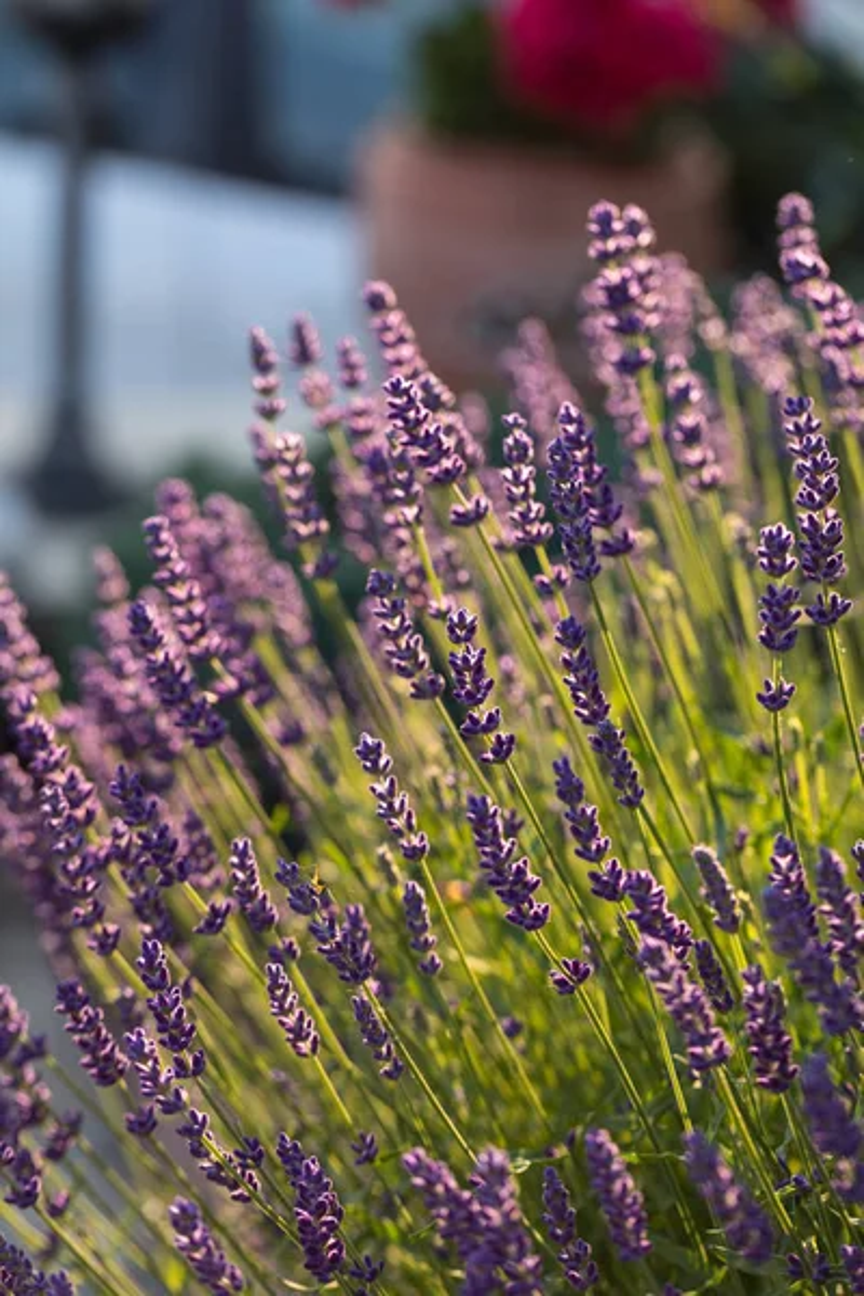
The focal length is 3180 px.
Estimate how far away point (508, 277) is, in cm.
296.5
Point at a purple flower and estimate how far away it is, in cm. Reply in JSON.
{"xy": [817, 510], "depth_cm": 79.7}
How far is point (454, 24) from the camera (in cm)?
324.1
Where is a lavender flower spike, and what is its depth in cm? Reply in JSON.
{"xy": [685, 1005], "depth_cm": 75.0}
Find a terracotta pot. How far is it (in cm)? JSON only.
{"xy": [515, 232], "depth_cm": 298.6}
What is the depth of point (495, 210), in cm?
299.9
